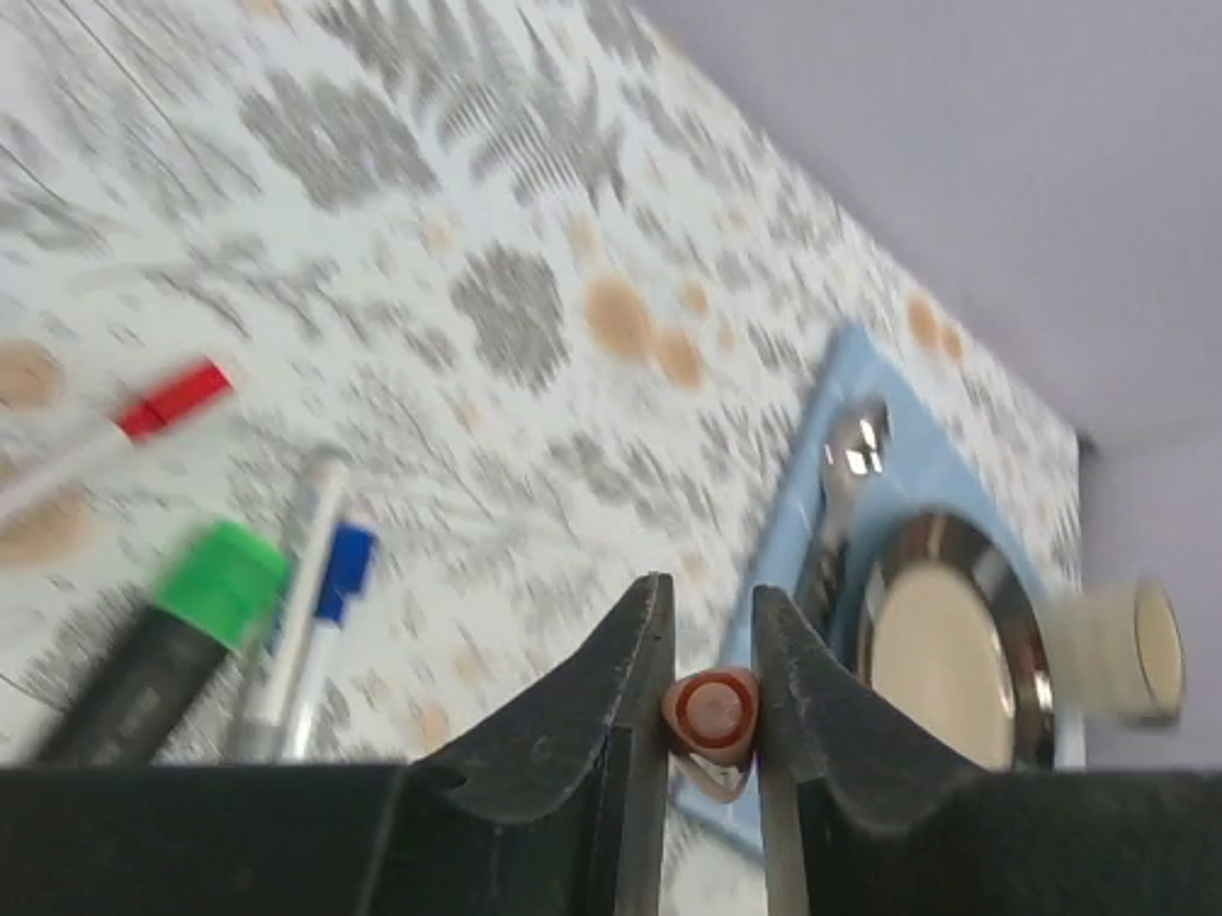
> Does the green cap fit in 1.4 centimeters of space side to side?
No
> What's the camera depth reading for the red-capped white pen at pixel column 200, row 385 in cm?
28.6 centimeters.
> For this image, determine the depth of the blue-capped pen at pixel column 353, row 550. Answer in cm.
It's roughly 31.1 centimeters from the lens.
